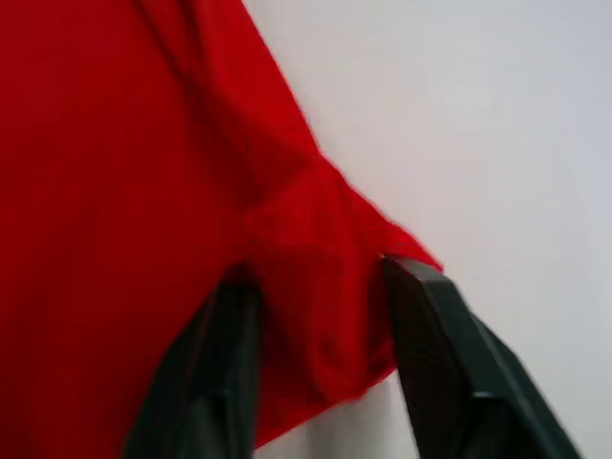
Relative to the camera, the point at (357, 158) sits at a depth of 0.121 m.
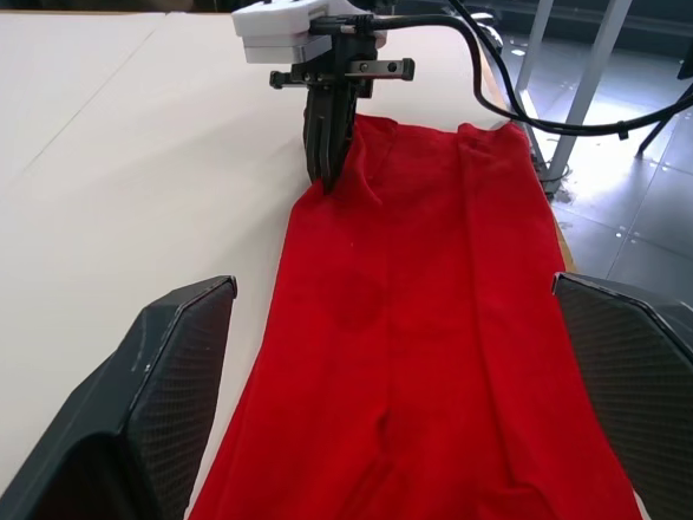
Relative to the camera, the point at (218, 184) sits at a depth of 0.347 m.
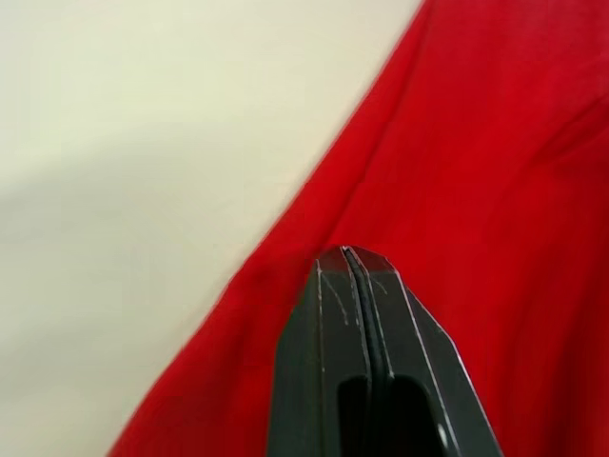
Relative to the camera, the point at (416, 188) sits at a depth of 0.113 m.
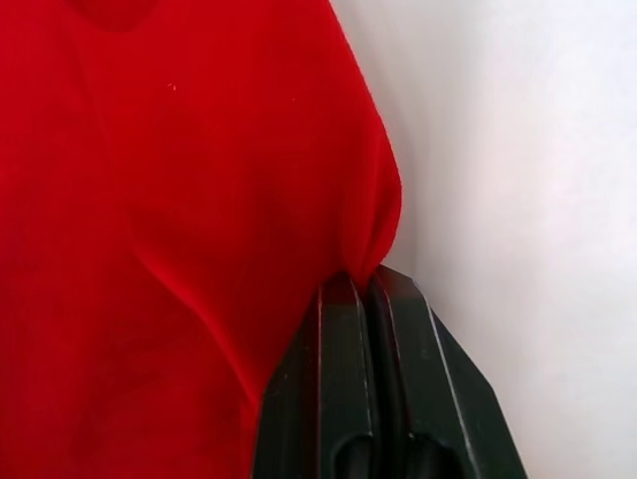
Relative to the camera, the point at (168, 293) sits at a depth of 0.101 m.
